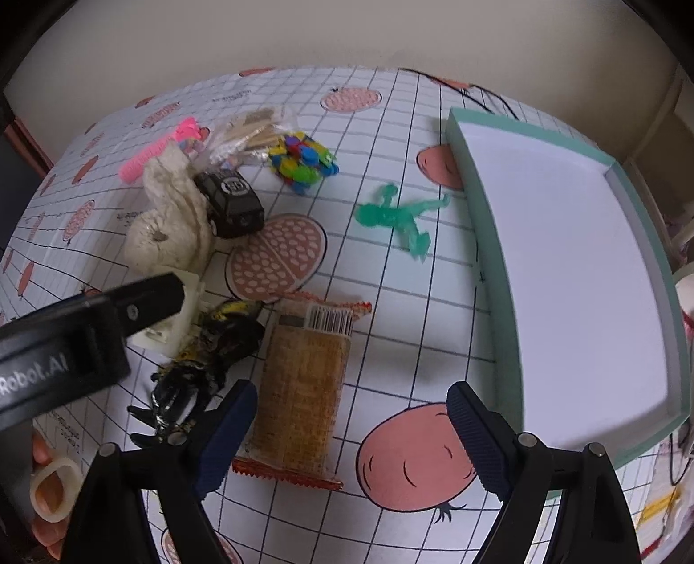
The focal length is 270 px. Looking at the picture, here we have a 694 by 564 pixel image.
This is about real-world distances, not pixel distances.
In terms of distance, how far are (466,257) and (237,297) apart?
0.146 metres

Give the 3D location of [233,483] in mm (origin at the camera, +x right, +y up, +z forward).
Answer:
(-64, -110, 112)

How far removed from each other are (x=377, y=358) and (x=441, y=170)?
0.156 m

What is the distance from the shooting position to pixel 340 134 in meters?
0.223

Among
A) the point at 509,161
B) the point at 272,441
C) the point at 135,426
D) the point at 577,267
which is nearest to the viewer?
the point at 272,441

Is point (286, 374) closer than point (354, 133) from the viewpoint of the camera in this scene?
Yes

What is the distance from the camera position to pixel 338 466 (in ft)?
0.382

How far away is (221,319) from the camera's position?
11.9cm

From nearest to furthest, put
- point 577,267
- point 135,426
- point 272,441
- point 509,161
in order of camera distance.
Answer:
point 272,441
point 135,426
point 577,267
point 509,161

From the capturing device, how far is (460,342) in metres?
0.141

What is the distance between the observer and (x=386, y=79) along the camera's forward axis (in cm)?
27.9

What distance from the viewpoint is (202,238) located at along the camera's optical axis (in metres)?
0.146

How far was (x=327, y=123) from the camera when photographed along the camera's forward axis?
9.19 inches

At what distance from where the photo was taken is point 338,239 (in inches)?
6.80

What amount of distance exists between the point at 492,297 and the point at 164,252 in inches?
7.79

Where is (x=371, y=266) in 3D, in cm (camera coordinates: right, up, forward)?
(1.5, 0.9, 16.3)

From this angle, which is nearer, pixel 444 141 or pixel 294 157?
pixel 294 157

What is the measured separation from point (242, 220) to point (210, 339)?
7.1 cm

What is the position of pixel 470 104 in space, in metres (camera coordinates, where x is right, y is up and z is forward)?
(0.146, 0.217, 0.254)

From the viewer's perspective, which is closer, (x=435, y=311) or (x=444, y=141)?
(x=435, y=311)

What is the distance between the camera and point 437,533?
3.71 inches

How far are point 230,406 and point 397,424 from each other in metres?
0.085

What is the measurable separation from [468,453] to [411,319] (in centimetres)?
8.3
